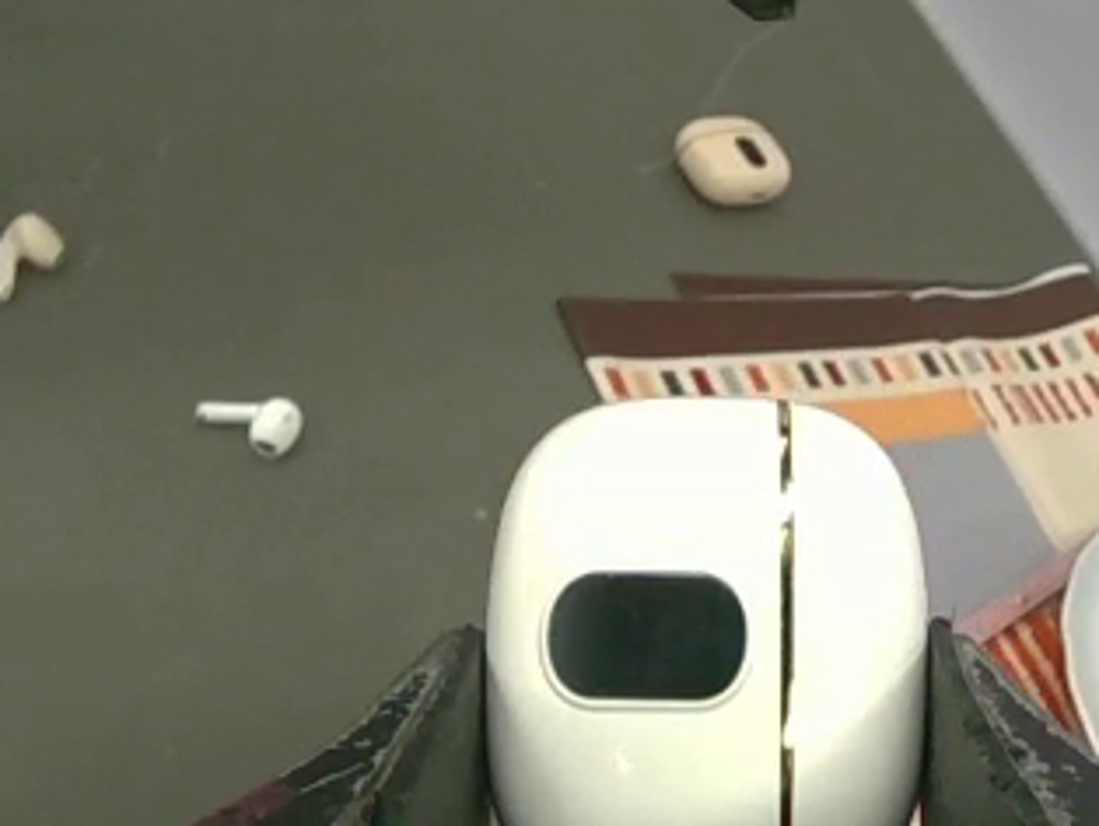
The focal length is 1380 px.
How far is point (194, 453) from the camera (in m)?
0.43
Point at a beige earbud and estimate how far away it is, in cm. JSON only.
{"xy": [33, 243], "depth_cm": 43.9}
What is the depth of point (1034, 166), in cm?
82.2
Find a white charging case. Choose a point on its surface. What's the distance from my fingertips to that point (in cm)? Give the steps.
Where the fingertips would meet: pixel (717, 667), depth: about 14.9 cm
White charging case: pixel (708, 558), depth: about 13.2 cm
Ahead = object depth - fingertip depth = 13.2 - 14.9 = -1.7 cm
Right of the fingertips: about 0.0 cm
Down from the fingertips: about -1.3 cm
Total distance = sqrt(ahead^2 + right^2 + down^2) = sqrt((-1.7)^2 + 0.0^2 + (-1.3)^2) = 2.1 cm
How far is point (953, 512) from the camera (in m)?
0.58
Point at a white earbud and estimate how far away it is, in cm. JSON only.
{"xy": [274, 425], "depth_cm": 43.9}
